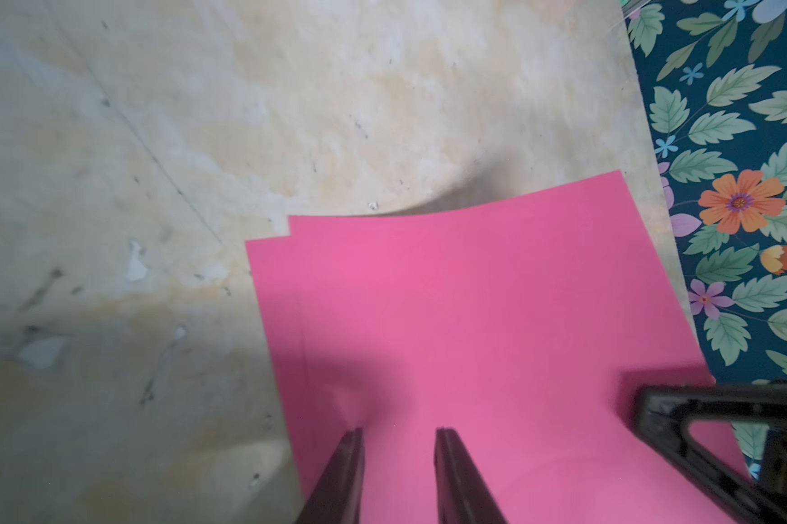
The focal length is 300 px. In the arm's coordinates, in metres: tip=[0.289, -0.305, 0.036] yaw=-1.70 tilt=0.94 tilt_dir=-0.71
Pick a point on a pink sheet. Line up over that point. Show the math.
Pink sheet: pixel (487, 321)
Where the gripper would land: (375, 434)
Error right in the picture ≈ 0.042 m
Error up in the picture ≈ 0.040 m
Picture right, in the arm's axes = (cos(yaw), sin(yaw)) = (cos(-1.70), sin(-1.70)) = (-0.129, -0.992)
Picture up, in the arm's axes = (-sin(yaw), cos(yaw)) = (0.992, -0.129)
Move = error right · picture right + error up · picture up = 0.042 · (-0.129, -0.992) + 0.040 · (0.992, -0.129) = (0.034, -0.047) m
Target = tip + move = (0.289, -0.305) + (0.034, -0.047) = (0.323, -0.352) m
Length of the move = √(0.034² + (-0.047)²) = 0.058 m
Already lined up (within 0.02 m)? 0.058 ≥ 0.02, so no
